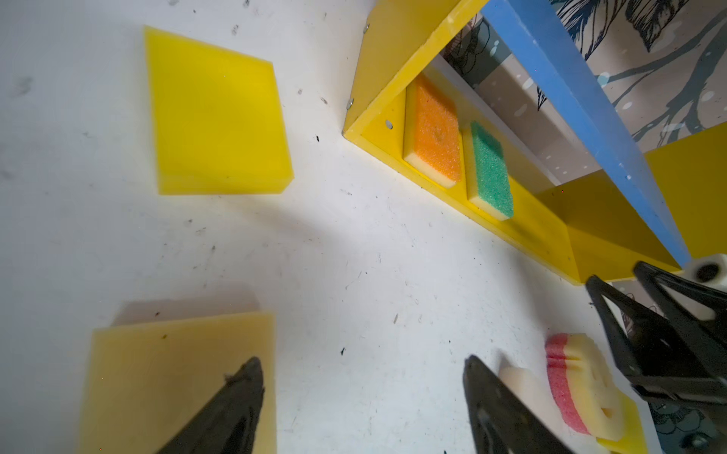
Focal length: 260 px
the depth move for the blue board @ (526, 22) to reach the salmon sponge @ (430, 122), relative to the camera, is farther
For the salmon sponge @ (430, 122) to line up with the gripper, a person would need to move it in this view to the left.
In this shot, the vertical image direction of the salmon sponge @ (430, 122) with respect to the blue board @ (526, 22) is down.
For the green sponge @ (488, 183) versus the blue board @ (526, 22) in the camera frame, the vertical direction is down.
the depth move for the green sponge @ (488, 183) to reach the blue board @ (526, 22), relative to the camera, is closer
